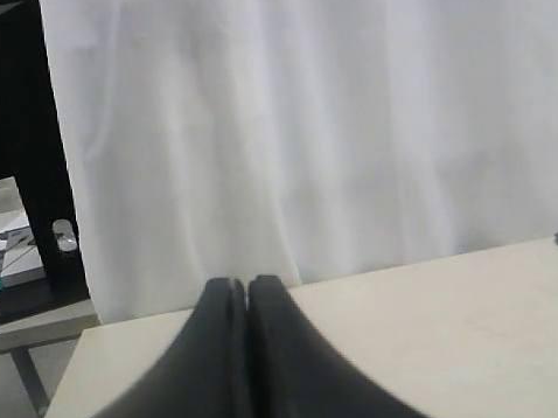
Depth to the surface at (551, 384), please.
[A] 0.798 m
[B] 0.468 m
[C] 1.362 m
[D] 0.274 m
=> B
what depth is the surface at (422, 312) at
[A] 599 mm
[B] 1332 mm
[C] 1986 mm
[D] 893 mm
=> A
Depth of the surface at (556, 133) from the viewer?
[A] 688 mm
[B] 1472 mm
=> A
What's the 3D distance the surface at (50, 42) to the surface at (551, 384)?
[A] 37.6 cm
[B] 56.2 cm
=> B
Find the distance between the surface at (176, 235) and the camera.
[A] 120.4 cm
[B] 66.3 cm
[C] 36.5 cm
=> B
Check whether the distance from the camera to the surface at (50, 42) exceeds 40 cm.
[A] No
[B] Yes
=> B
